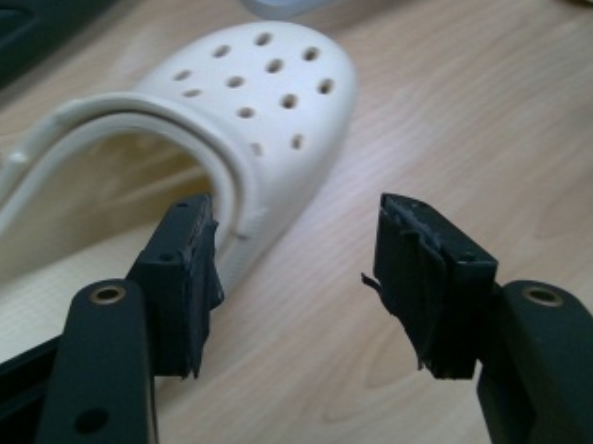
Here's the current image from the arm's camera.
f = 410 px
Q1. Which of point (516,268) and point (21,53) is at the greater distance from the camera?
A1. Point (516,268).

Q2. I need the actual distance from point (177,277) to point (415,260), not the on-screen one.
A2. 48 millimetres.

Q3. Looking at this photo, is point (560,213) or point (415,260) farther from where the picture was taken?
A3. Point (560,213).

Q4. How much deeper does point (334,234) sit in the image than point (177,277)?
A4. 164 millimetres.

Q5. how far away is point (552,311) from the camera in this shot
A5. 69 millimetres.

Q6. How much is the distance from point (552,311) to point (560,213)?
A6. 247 millimetres.

